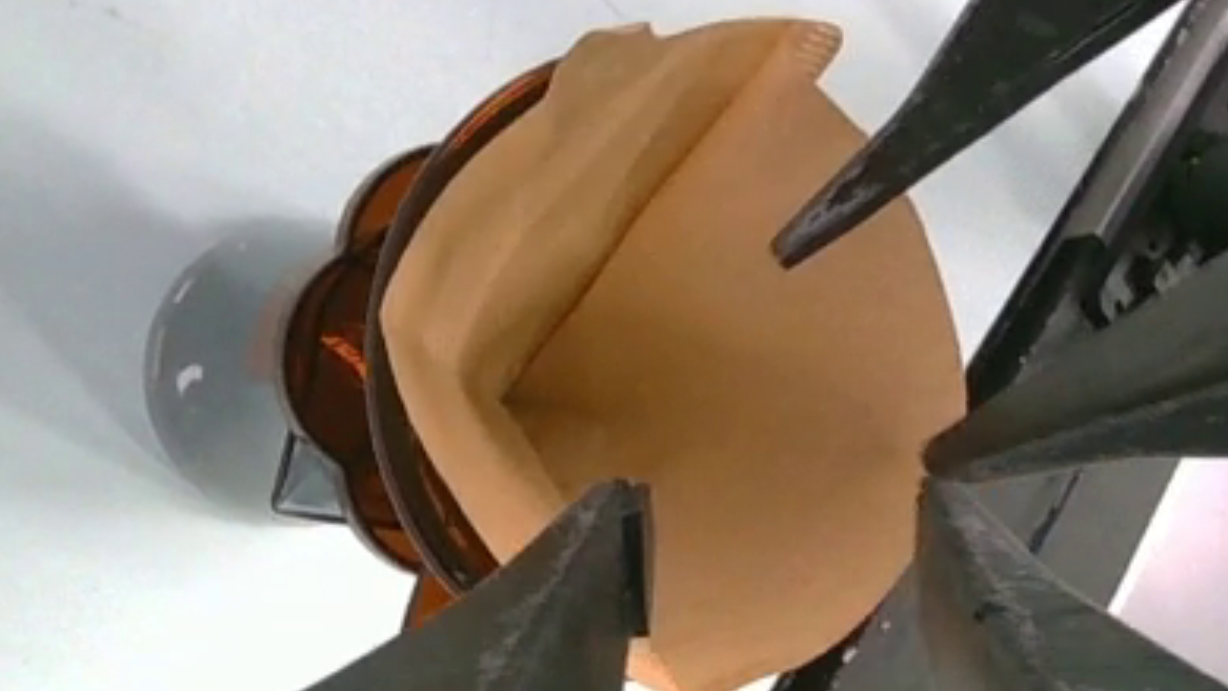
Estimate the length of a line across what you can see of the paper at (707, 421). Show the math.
Physical span ≈ 10.9 cm
Opposite edges: (557, 70), (809, 659)
Span in pixels = √((809 − 557)² + (659 − 70)²) = 641 px
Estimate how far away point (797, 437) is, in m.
0.236
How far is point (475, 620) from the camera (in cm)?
10.1
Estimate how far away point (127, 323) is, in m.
0.341
